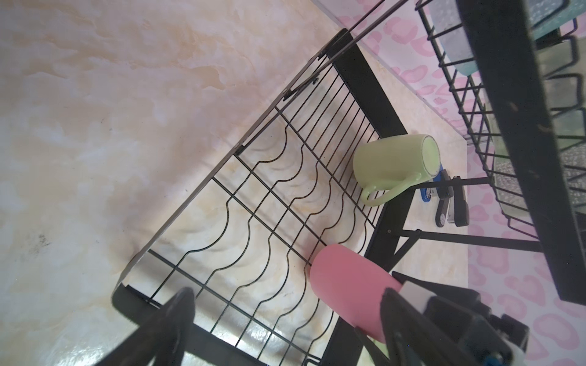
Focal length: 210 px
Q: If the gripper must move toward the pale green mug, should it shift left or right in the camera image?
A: right
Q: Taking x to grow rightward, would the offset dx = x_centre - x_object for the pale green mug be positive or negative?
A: negative
